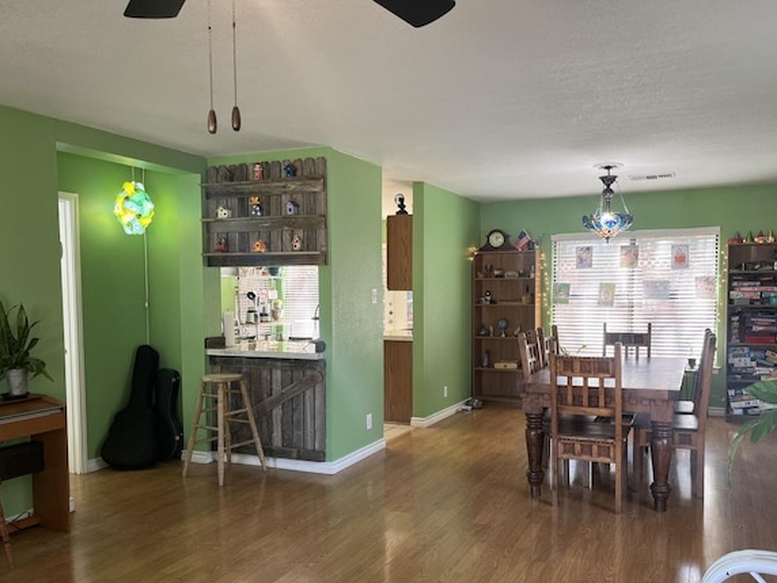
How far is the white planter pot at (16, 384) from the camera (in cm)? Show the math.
Edges: (16, 368), (16, 396)
True size: about 15.6 cm
Size in pixels = 396 - 368 = 28 px
Focal length: about 650 px
Distance from the camera = focal length * true size / size in pixels = 650 * 15.6 / 28 = 362.1 cm
